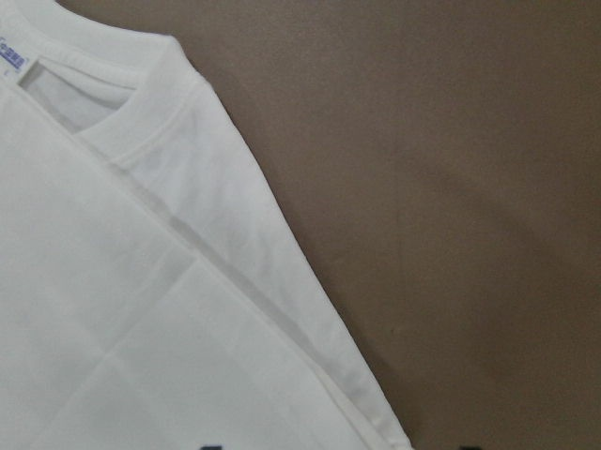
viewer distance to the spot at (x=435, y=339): 16.8cm
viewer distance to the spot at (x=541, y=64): 16.5cm
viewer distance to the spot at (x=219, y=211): 19.3cm
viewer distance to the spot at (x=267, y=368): 18.0cm
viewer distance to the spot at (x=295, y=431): 17.2cm
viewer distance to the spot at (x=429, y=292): 16.9cm
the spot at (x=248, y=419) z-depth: 18.0cm
